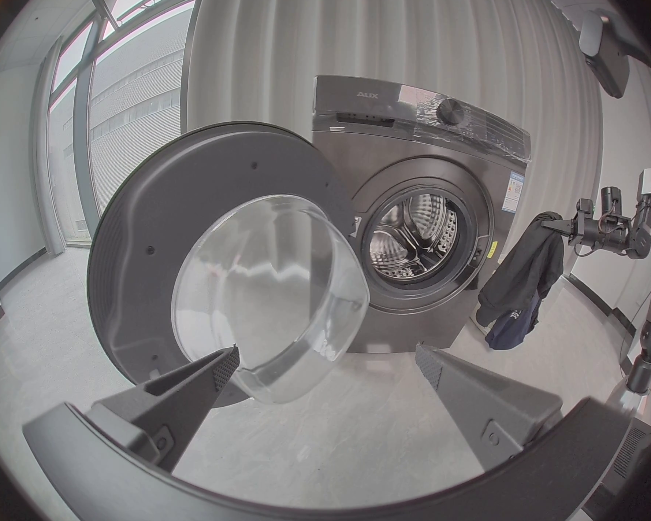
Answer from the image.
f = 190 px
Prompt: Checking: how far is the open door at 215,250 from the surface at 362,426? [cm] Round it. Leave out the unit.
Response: 62

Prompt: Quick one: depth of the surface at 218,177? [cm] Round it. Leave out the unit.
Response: 15

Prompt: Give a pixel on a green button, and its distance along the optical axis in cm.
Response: No green button visible

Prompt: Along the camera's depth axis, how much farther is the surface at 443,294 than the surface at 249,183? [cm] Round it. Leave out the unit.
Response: 36

